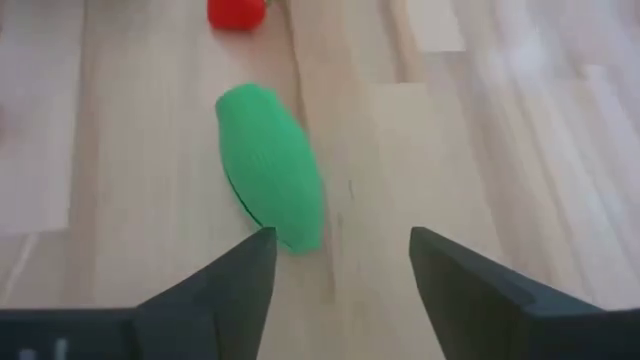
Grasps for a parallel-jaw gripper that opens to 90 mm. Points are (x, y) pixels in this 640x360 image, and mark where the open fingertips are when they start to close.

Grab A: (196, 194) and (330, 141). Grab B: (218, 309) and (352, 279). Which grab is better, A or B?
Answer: A

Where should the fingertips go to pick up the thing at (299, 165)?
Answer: [[211, 196], [326, 161]]

